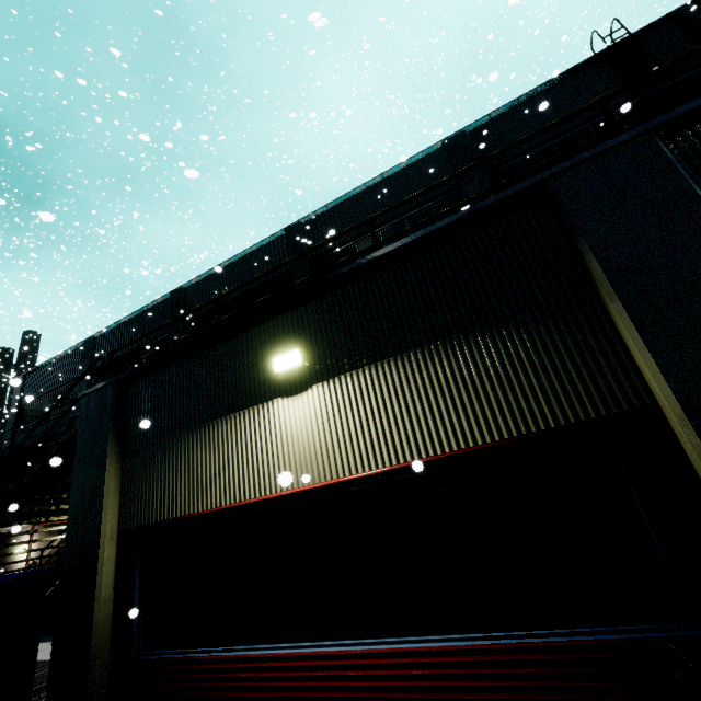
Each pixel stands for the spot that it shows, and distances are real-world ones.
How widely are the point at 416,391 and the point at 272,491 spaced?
7.21 ft

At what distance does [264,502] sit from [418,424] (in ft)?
7.19

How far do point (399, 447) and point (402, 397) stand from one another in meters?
0.55

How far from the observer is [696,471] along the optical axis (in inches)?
107

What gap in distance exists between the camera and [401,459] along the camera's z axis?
3.76 m

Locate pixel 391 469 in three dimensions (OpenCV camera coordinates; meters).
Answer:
(0.44, 1.28, 3.78)

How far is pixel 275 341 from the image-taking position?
198 inches

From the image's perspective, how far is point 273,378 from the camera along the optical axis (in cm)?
486

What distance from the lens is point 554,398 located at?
329cm

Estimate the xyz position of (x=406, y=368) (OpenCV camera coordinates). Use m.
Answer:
(0.65, 0.21, 4.03)

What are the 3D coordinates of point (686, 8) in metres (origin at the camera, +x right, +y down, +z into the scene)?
(11.03, -11.25, 11.52)

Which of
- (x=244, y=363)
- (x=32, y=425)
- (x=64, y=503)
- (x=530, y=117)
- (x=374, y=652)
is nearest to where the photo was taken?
(x=374, y=652)

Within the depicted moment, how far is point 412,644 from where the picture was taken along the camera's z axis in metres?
3.29

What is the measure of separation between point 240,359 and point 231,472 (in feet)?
5.23

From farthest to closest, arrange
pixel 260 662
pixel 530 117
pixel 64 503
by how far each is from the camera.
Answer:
pixel 64 503
pixel 530 117
pixel 260 662

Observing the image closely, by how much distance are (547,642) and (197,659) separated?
3.89 m

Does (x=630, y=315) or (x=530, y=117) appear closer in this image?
(x=630, y=315)

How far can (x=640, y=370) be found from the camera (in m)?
3.06

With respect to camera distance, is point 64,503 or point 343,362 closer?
point 343,362

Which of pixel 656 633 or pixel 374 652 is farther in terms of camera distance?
pixel 374 652

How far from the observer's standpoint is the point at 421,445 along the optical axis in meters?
3.71

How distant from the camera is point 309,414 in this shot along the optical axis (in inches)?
175

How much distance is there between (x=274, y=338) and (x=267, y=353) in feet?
0.74
